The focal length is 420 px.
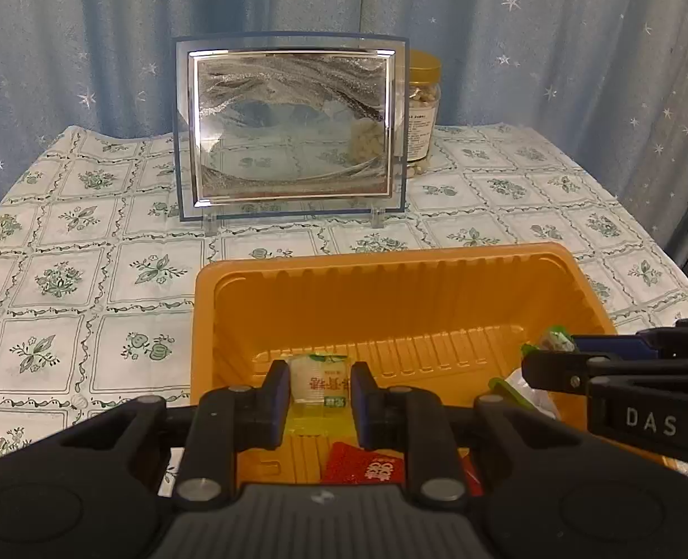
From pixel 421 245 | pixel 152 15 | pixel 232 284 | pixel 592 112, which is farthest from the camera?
pixel 592 112

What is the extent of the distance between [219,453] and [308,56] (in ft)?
1.139

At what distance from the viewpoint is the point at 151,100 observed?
50.3cm

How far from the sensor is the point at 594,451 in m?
0.064

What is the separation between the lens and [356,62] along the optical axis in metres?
0.341

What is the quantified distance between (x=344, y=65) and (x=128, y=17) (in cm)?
32.6

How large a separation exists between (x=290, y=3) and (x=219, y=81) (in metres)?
0.206

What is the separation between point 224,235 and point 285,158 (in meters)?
0.090

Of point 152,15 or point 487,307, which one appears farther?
point 152,15

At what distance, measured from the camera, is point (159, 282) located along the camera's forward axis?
32.0cm

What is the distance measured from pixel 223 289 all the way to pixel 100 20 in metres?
0.455

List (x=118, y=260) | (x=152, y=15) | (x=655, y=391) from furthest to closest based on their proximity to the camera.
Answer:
(x=152, y=15) → (x=118, y=260) → (x=655, y=391)

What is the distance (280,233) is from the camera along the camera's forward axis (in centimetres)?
38.1

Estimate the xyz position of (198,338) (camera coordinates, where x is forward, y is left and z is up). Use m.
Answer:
(0.213, 0.078, -0.032)

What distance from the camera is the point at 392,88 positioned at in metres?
0.358

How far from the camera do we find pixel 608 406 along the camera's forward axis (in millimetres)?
120

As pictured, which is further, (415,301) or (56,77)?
(56,77)

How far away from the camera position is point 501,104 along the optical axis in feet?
2.061

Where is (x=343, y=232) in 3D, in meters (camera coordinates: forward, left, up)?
(0.392, 0.000, 0.045)

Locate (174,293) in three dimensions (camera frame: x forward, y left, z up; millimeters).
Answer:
(315, 136, -11)

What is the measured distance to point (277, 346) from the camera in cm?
28.4

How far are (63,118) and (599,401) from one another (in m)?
0.664

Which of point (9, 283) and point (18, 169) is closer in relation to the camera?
point (9, 283)
